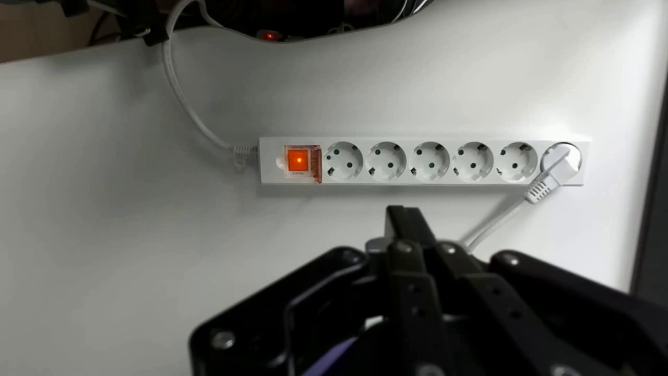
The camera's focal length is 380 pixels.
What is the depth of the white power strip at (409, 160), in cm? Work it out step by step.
Physical span ≈ 32.4 cm
Endpoints: (259, 160), (586, 160)
Span in the image = 586 - 259 = 327 px
Distance from the camera = focal length × physical span / span in the image = 380 × 32.4 / 327 = 37.7 cm
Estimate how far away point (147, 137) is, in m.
0.417
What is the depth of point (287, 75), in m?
0.400
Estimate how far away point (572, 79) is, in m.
0.397
